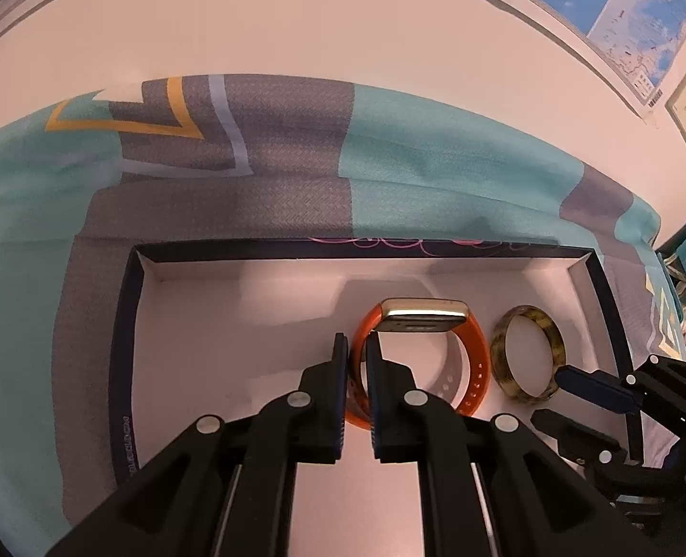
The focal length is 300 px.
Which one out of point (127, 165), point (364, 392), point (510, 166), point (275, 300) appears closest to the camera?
point (364, 392)

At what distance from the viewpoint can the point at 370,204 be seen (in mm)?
167

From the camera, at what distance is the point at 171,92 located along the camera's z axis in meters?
0.135

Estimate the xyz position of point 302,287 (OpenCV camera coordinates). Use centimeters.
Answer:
(-1.9, 0.4, 13.7)

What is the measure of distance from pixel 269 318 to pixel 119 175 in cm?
16.4

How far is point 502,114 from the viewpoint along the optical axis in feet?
0.612

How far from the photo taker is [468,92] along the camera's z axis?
17.1cm

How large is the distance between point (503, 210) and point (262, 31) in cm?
21.4

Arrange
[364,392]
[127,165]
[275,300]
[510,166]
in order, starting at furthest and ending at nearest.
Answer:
[510,166], [127,165], [275,300], [364,392]

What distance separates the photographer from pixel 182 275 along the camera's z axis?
0.398 feet

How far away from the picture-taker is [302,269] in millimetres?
133

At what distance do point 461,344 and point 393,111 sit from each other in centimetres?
15.2

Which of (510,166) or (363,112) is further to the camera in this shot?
(510,166)

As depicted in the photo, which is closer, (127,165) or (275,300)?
(275,300)

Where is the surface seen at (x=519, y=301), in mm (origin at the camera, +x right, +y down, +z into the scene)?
(113, 16, 165)

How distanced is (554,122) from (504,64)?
0.284ft

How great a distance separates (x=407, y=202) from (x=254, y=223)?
3.65 inches

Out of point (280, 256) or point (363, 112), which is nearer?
point (280, 256)

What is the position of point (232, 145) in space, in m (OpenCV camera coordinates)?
(-0.078, -0.092, 0.179)

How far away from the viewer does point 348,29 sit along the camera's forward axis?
131 mm

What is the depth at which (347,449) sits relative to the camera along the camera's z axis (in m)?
0.112

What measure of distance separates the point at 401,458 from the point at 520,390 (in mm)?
104

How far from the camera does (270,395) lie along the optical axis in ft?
0.378
